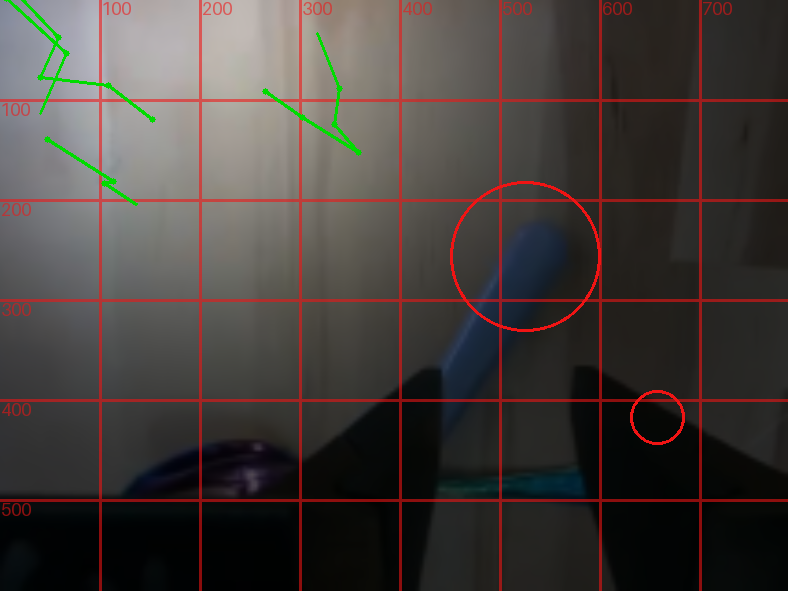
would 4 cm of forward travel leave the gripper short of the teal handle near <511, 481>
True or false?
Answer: true
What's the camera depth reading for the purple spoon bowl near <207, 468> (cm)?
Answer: The depth is 17.4 cm.
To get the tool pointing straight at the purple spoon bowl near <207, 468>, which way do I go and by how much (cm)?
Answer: 9.6 cm left and 5.6 cm down, then it's aligned.
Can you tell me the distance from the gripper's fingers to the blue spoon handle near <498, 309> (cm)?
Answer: About 6.4 cm from the blue spoon handle near <498, 309>.
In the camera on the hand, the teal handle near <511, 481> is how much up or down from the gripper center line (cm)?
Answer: A correction of 6.5 cm down.
